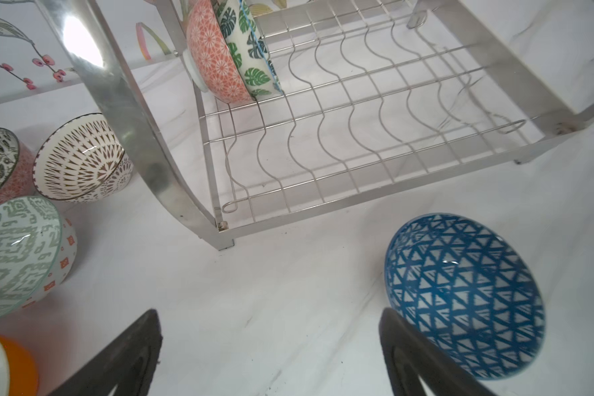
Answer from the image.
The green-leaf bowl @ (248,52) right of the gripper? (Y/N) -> N
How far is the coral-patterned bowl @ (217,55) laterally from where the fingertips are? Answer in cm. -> 5.1 left
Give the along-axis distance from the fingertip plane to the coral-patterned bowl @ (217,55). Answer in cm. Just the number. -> 20.2
